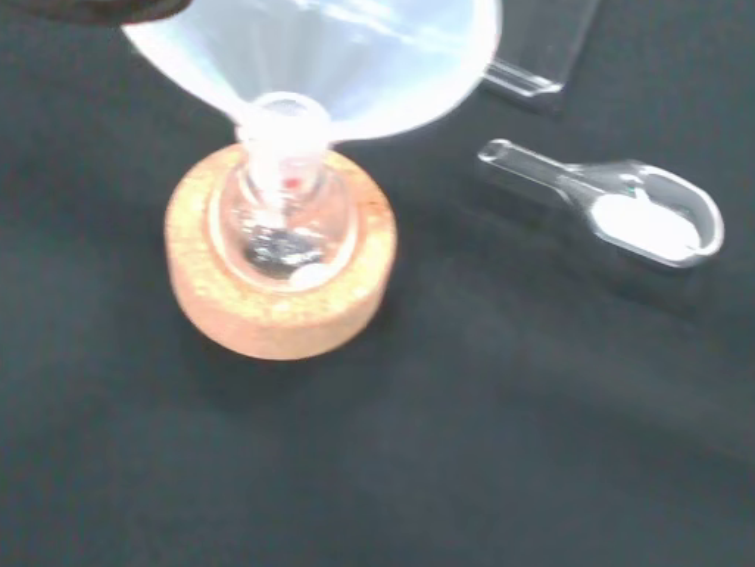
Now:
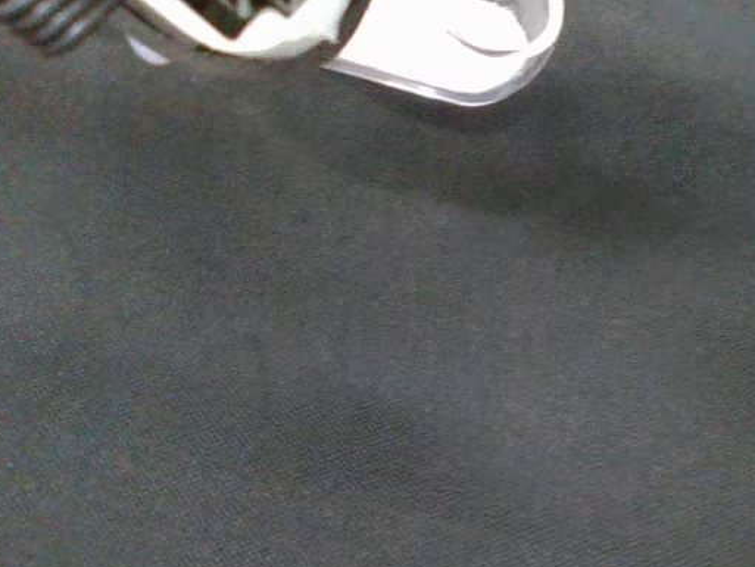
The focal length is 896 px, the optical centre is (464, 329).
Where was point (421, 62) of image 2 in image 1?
[652, 244]
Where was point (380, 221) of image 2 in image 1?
[634, 317]
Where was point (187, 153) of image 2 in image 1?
[550, 278]
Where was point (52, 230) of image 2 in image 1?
[502, 310]
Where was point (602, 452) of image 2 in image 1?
[731, 427]
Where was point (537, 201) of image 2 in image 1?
[699, 313]
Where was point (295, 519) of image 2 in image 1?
[614, 441]
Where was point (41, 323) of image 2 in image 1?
[505, 351]
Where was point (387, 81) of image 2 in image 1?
[634, 250]
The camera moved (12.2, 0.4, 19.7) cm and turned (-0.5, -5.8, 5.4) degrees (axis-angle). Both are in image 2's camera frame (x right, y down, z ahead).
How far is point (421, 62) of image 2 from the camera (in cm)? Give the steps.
Match in image 1: (652, 244)
Lens distortion: small
Corrected for the turn = (652, 244) rotated by (0.5, 5.8, -5.4) degrees = (740, 212)
Parallax in x = 740 - 421 = 319 px
Pixels from centre = 740 - 464 = 276 px
Depth = (focal length * move right - pixels from centre * move ahead) / parallax = (896 * 12.2 - 276 * 19.7) / 319 = (10931.2 - 5437.2) / 319 = 5494 / 319 = 17.2 cm
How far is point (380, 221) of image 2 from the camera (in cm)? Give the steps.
Match in image 1: (634, 317)
Lens distortion: small
Corrected for the turn = (634, 317) rotated by (0.5, 5.8, -5.4) degrees = (728, 288)
Parallax in x = 728 - 380 = 348 px
Pixels from centre = 728 - 464 = 264 px
Depth = (focal length * move right - pixels from centre * move ahead) / parallax = (896 * 12.2 - 264 * 19.7) / 348 = (10931.2 - 5200.8) / 348 = 5730.4 / 348 = 16.5 cm
